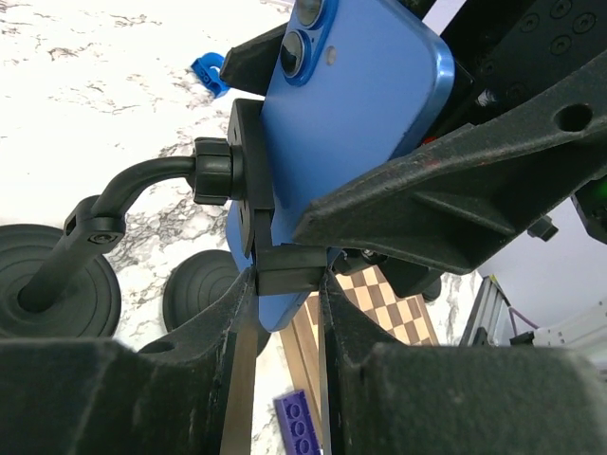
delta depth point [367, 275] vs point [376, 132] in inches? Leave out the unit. 15
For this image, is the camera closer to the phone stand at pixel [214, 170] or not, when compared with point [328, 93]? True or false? false
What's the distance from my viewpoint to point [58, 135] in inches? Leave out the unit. 12
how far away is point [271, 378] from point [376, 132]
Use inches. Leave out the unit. 12
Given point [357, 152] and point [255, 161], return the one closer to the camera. point [357, 152]
